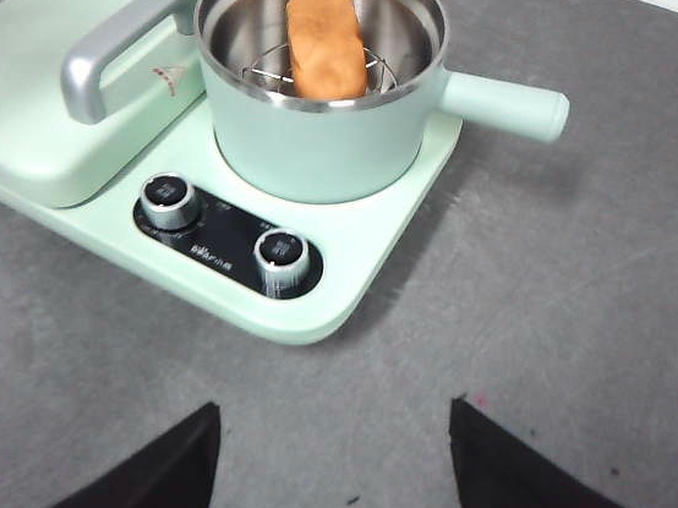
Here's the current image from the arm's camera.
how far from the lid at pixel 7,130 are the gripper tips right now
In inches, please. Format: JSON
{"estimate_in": 13.2}

